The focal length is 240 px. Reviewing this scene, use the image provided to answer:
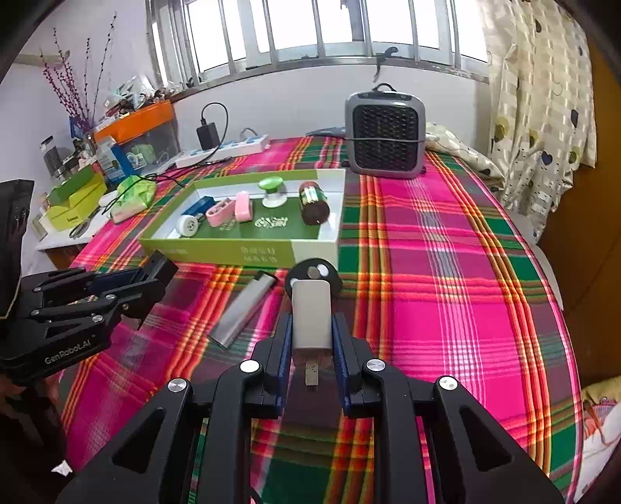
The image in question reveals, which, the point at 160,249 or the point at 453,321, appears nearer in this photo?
the point at 453,321

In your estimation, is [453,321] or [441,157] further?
[441,157]

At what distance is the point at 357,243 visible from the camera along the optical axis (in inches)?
9.35

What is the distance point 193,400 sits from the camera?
6.3cm

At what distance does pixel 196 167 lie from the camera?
1.672ft

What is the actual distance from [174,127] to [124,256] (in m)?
0.63

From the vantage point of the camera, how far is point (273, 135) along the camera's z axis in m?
0.68

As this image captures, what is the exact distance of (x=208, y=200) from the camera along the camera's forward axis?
0.32 meters

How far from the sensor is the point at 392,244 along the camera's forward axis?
230mm

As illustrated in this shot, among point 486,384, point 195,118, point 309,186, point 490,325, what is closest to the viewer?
point 486,384

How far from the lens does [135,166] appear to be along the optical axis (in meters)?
0.59

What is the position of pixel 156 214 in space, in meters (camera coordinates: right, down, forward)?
(-0.272, -0.082, 0.359)

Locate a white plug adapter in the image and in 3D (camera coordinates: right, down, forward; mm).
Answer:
[311, 314], at (1, 26, 114)

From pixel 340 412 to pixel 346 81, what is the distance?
737 millimetres

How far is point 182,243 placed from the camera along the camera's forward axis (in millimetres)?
226

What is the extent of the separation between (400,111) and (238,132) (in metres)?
0.59

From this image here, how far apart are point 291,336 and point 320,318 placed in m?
0.02

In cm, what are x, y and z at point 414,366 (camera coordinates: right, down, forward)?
(7.3, 7.3, 14.2)
